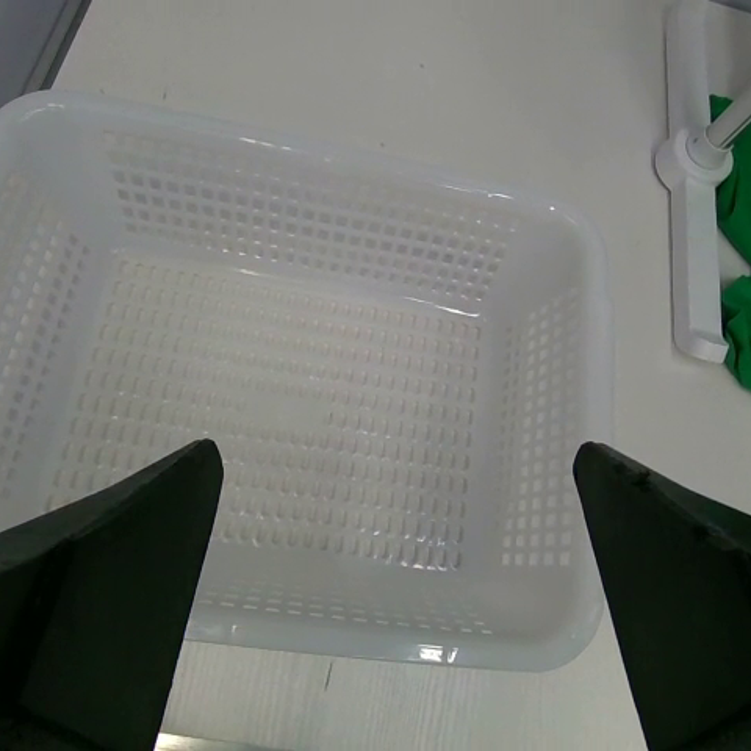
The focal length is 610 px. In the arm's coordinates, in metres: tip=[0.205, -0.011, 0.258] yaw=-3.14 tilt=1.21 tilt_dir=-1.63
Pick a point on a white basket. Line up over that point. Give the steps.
White basket: pixel (549, 393)
Spot straight below the gripper: (335, 540)
Error right in the image ≈ 0.117 m
Error up in the image ≈ 0.083 m
Image right, in the arm's axes = (cos(yaw), sin(yaw)) = (cos(-3.14), sin(-3.14)) = (-1.000, -0.002)
Image up, in the arm's axes = (-sin(yaw), cos(yaw)) = (0.002, -1.000)
Move = error right × image right + error up × image up = 0.117 × (-1.000, -0.002) + 0.083 × (0.002, -1.000) = (-0.117, -0.083) m
Goal = tip + move = (0.205, -0.011) + (-0.117, -0.083) = (0.088, -0.094) m
Distance to move = √((-0.117)² + (-0.083)²) = 0.143 m
Lined up before the move (within 0.02 m)? 0.143 ≥ 0.02, so no
